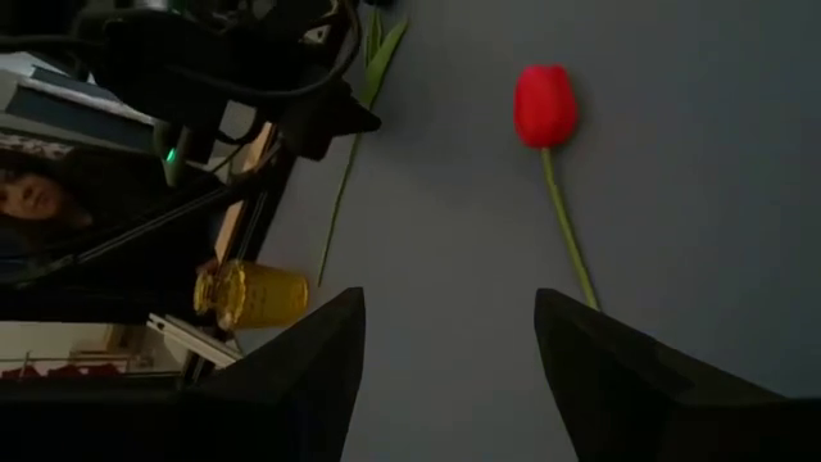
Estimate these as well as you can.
In a depth image where larger numbers mean farther from the camera, which would have the smaller value, the green stem located at <580, 268> or the leaf located at <377, 68>?
[A] the green stem
[B] the leaf
A
A pointer held at the leaf located at <377, 68> should indicate the green stem located at <580, 268>. Which way in the image does it aim horizontally, left or right?
[A] right
[B] left
A
If I'm looking into the lens and want the leaf located at <377, 68> moved next to the green stem located at <580, 268>, do I move it to my right or left?
[A] left
[B] right
A
Suppose a radar at the camera lens pinged once. Would the echo off the green stem located at <580, 268> arrive after the echo off the leaf located at <377, 68>?
[A] yes
[B] no
B
